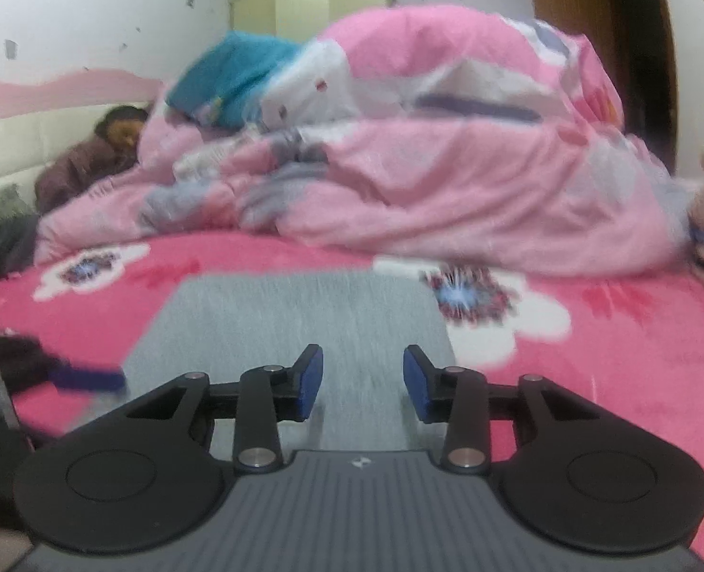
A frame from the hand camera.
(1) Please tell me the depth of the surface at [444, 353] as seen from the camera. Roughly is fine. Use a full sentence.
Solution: Seen from the camera, the surface at [444, 353] lies at a depth of 205 millimeters.
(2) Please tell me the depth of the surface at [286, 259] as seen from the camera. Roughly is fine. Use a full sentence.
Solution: Seen from the camera, the surface at [286, 259] lies at a depth of 481 millimeters.
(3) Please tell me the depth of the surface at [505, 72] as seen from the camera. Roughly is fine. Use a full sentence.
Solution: Seen from the camera, the surface at [505, 72] lies at a depth of 501 millimeters.
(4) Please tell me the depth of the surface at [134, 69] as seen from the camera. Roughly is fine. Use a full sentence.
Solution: Seen from the camera, the surface at [134, 69] lies at a depth of 1226 millimeters.
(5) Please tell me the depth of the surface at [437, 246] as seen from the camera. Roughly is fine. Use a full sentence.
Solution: Seen from the camera, the surface at [437, 246] lies at a depth of 440 millimeters.
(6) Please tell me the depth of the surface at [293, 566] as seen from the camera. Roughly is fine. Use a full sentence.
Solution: Seen from the camera, the surface at [293, 566] lies at a depth of 35 millimeters.
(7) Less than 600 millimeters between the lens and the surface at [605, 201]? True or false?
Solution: true
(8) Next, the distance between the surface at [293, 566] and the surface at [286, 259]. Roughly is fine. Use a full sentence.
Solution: The 3D distance between the surface at [293, 566] and the surface at [286, 259] comes to 460 millimeters.
